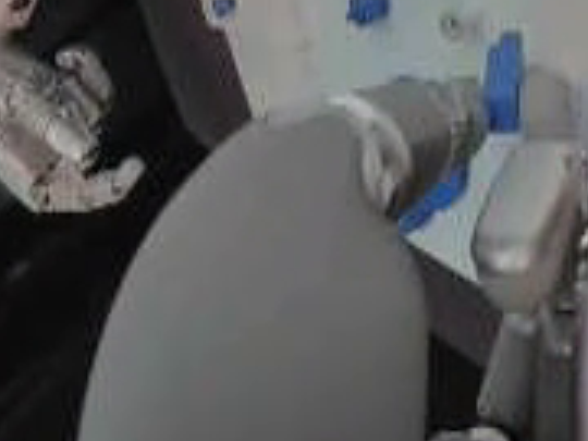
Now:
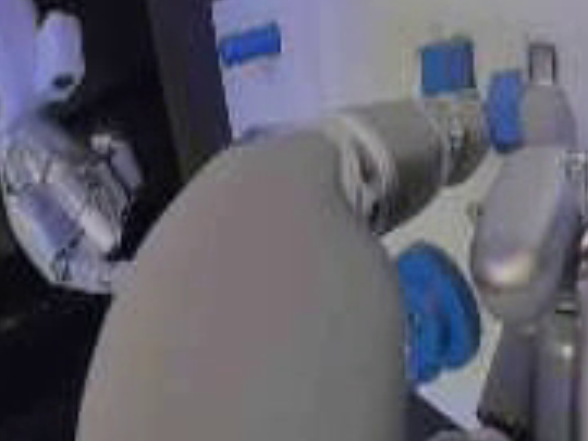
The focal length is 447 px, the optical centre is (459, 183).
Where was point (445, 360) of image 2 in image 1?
[434, 197]
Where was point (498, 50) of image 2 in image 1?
out of view
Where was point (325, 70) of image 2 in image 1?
out of view
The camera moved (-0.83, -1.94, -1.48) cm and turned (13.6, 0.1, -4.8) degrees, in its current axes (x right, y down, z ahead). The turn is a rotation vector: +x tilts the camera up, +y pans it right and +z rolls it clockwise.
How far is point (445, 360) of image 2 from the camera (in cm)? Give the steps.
Match in image 1: (434, 197)
Lens distortion: too large to triangulate
Estimated depth ≈ 23.6 cm
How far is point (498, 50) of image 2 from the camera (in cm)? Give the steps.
Match in image 1: out of view, so can't triangulate
Estimated depth ≈ 16.6 cm
